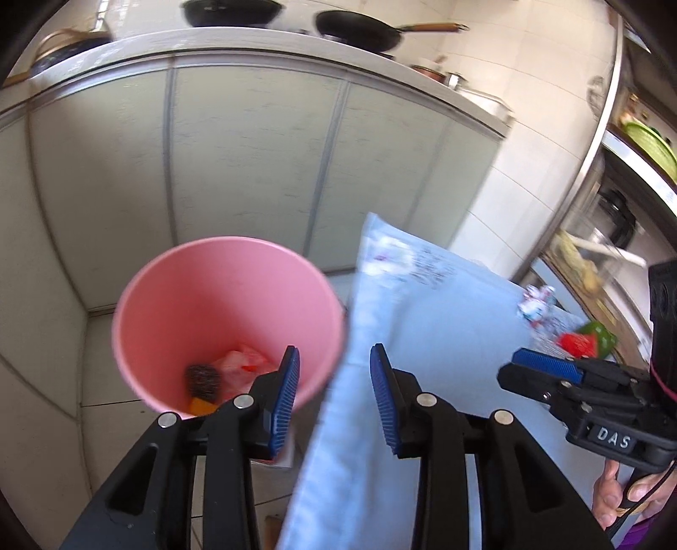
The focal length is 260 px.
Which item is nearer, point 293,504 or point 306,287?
point 293,504

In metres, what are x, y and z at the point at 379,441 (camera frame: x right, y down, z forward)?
(0.034, 0.120, 0.175)

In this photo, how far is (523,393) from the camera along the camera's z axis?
117mm

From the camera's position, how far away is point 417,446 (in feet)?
0.210

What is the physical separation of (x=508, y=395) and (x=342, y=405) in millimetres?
200

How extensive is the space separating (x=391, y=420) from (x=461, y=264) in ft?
1.145

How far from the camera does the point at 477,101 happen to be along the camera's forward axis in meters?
0.722

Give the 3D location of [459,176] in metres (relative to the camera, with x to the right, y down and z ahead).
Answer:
(0.475, -0.427, 0.864)

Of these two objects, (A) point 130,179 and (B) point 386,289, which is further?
(A) point 130,179

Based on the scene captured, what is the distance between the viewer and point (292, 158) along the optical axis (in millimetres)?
572

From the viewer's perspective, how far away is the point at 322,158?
1.999 feet

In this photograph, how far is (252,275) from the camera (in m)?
0.321

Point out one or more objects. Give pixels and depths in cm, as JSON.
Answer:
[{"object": "blue tablecloth", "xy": [444, 338], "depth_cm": 27.2}, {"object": "crumpled red-and-white wrapper", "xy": [243, 366], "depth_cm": 37.8}, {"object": "pink bin", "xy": [228, 296], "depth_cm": 33.8}, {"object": "orange scrap", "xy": [202, 406], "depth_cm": 31.4}, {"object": "dark scouring ball", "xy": [203, 377], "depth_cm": 33.0}]

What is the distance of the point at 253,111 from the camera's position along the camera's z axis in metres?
0.446

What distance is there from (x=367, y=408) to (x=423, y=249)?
258 millimetres

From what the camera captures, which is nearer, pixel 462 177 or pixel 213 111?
pixel 213 111

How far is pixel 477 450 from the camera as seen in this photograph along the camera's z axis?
2.44 inches

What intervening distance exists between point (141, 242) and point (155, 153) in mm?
239
